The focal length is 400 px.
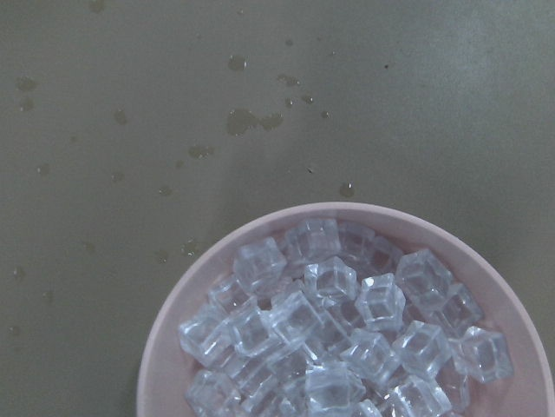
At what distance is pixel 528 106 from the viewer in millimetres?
286

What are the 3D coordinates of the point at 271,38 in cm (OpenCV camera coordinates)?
(-0.5, -12.7, 30.4)

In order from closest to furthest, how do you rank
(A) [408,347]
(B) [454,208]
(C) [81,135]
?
(A) [408,347], (B) [454,208], (C) [81,135]

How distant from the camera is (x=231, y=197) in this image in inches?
11.78

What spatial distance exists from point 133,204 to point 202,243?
6.1 centimetres

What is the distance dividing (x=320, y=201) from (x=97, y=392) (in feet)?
0.72

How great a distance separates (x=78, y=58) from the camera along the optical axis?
1.033 feet

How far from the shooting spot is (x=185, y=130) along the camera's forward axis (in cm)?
30.5

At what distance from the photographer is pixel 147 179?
305 mm

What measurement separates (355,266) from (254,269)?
0.06 m

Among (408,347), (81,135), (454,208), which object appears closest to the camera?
(408,347)

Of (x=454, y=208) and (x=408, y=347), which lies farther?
(x=454, y=208)

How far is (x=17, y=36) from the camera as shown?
1.051 feet

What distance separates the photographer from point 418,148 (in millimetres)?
291

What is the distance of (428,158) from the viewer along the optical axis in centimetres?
29.0

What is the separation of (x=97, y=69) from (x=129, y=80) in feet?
0.09

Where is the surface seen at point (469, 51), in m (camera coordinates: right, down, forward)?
(0.139, -0.113, 0.292)

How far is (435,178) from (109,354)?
0.895ft

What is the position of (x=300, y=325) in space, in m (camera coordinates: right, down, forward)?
(0.012, 0.067, 0.228)

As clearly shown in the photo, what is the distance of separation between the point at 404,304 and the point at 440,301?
19mm

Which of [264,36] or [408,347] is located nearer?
[408,347]

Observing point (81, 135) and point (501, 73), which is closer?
point (501, 73)

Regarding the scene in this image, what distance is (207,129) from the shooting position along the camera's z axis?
0.30 meters
